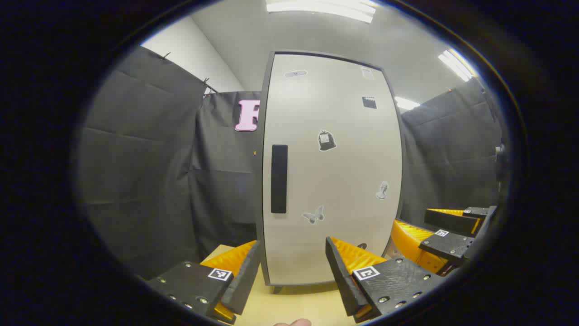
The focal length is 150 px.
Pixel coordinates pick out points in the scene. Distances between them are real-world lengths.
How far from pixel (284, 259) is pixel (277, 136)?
Roughly 354 mm.
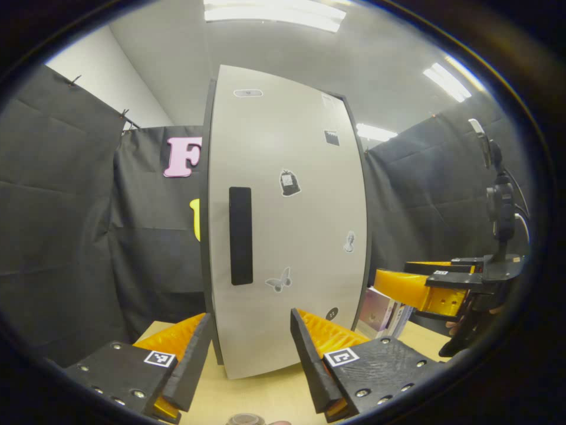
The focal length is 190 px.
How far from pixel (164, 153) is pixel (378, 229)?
Roughly 1507 mm.
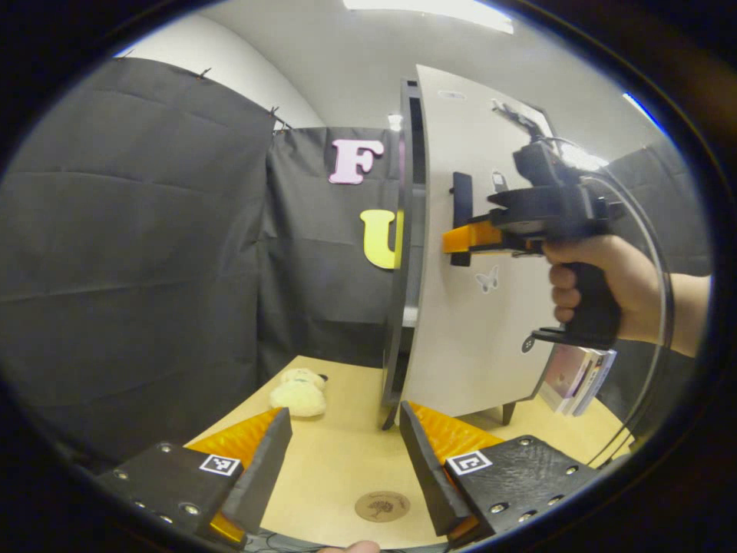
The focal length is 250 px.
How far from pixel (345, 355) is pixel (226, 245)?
Roughly 792 mm.
